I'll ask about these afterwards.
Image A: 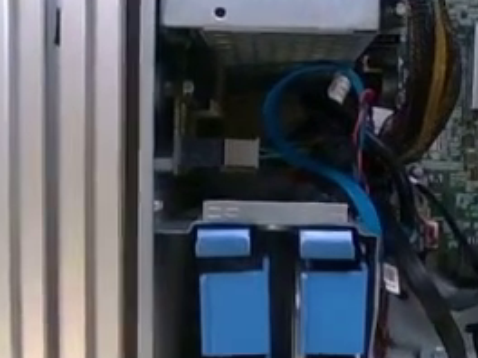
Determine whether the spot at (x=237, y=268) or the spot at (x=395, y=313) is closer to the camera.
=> the spot at (x=237, y=268)
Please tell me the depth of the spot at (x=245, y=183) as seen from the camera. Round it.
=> 27 cm
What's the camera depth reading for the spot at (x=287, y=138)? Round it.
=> 28 cm
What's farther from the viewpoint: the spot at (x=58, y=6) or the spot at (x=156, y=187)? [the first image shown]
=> the spot at (x=58, y=6)
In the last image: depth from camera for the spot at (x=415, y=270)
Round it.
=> 25 cm
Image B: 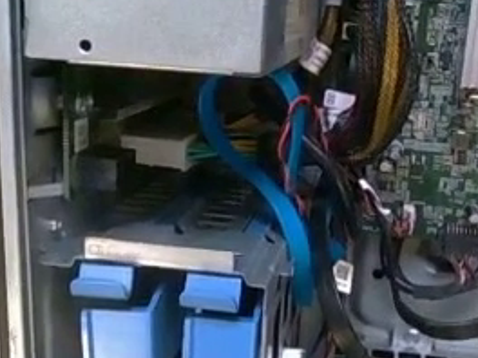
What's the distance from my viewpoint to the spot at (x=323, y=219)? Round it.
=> 25 cm
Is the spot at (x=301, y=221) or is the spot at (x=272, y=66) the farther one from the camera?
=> the spot at (x=301, y=221)
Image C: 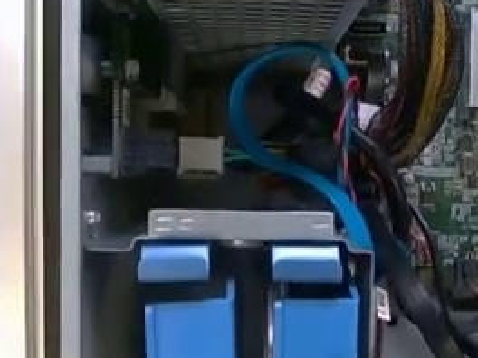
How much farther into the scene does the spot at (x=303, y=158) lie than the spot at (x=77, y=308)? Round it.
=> 8 cm
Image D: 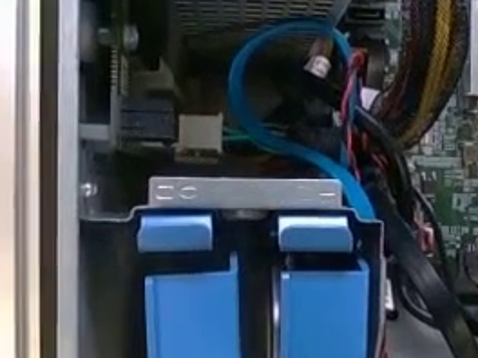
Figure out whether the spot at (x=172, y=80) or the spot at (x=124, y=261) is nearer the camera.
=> the spot at (x=124, y=261)
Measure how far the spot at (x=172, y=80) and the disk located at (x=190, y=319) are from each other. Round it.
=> 8 cm
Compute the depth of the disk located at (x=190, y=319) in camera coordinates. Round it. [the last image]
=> 16 cm
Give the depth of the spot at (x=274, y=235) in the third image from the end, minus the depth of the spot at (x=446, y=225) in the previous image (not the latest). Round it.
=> -7 cm
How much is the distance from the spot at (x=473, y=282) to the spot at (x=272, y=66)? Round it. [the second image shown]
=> 18 cm
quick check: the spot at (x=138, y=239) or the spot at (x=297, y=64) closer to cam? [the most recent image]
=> the spot at (x=138, y=239)
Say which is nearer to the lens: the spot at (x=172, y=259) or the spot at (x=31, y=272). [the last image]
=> the spot at (x=172, y=259)
